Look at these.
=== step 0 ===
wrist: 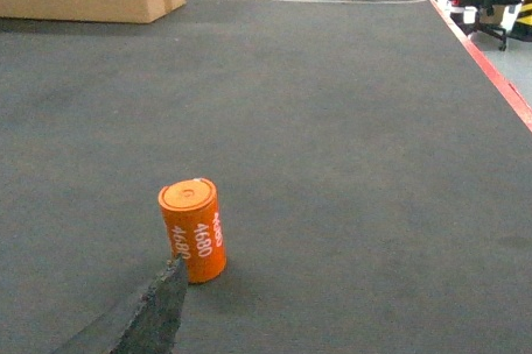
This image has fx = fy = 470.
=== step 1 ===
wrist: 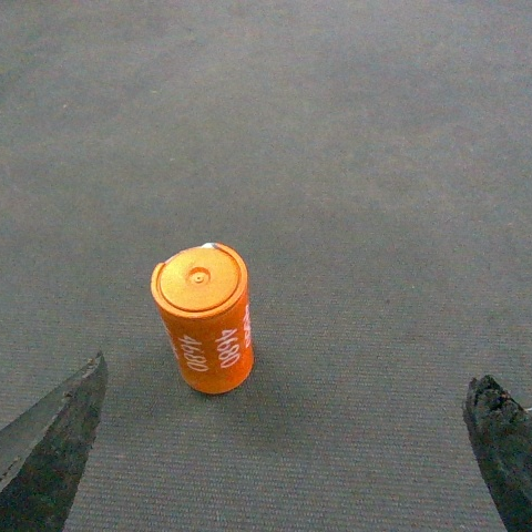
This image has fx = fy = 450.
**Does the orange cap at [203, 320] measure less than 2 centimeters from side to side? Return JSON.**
{"estimate": false}

